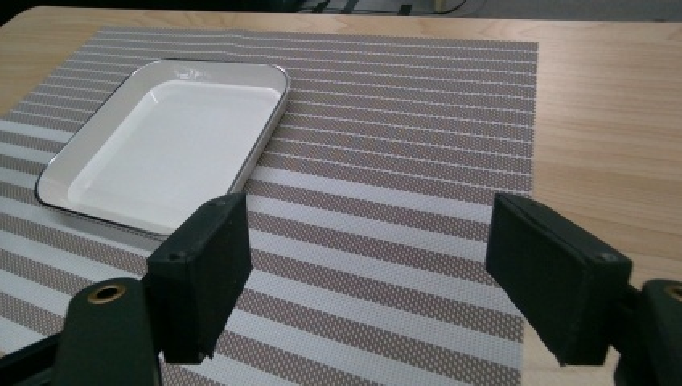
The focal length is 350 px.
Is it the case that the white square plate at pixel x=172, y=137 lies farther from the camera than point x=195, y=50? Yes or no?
no

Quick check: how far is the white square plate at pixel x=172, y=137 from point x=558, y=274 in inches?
10.6 inches

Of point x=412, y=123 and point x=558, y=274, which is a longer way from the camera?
point x=412, y=123

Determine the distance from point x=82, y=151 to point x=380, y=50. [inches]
9.6 inches

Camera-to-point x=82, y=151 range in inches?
10.2 inches

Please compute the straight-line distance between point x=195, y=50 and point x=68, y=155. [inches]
5.8 inches

